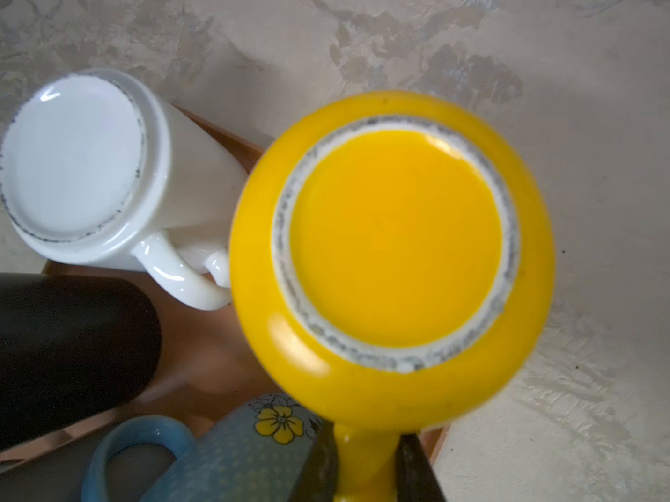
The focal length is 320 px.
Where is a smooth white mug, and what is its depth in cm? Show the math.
Location: (119, 184)
Endpoints: (101, 266), (158, 96)
Size in pixels = sqrt((158 - 101)^2 + (266 - 96)^2) = 179 px
Physical size ≈ 7.3 cm
Distance from the camera = focal length * physical size / size in pixels = 320 * 7.3 / 179 = 13.1 cm
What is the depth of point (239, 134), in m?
0.217
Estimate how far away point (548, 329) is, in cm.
18.2
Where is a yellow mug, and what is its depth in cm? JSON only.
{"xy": [393, 252], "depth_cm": 6.2}
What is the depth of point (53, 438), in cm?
21.1
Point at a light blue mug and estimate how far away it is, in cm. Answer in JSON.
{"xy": [219, 496], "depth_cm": 11.3}
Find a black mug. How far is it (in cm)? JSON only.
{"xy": [41, 350], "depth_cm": 13.9}
